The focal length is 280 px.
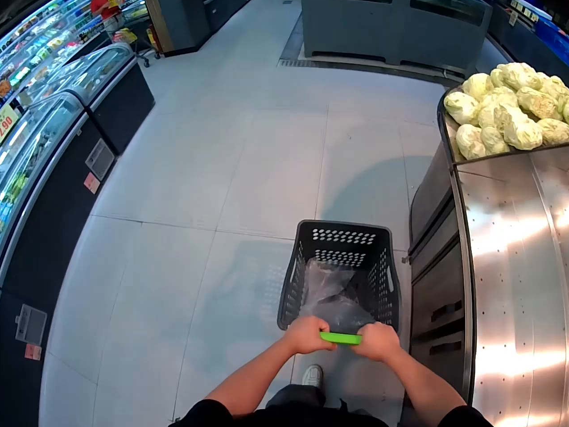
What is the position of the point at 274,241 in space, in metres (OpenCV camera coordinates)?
(-0.062, 0.175, 1.706)

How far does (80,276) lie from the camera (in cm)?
167.0

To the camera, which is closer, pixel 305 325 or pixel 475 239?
pixel 305 325

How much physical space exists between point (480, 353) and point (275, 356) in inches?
21.64

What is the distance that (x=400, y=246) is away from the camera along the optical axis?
1596 millimetres

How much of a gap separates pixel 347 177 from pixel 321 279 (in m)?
0.895

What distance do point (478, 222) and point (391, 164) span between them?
129.3 centimetres

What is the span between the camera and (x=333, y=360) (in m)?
1.262

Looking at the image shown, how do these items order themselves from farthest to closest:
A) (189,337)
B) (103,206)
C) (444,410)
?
(103,206) → (189,337) → (444,410)

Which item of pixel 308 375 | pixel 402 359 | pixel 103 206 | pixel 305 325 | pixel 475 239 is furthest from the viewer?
pixel 103 206

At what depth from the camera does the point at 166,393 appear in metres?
1.285

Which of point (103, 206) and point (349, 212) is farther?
point (103, 206)

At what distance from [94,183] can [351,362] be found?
2461mm

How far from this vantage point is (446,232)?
101.6 cm

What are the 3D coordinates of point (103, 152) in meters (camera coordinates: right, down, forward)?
(-1.715, -0.600, 2.153)

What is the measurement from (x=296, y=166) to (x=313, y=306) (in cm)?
110.4

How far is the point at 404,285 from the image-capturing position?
4.495ft

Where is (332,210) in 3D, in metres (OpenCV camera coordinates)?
(0.319, -0.023, 1.799)

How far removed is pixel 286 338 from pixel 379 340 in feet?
0.632

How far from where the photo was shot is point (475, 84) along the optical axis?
942 mm

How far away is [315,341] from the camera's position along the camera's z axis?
1.719 ft

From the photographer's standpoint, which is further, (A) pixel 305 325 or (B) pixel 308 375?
(B) pixel 308 375

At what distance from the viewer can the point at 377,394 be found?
1.157 m
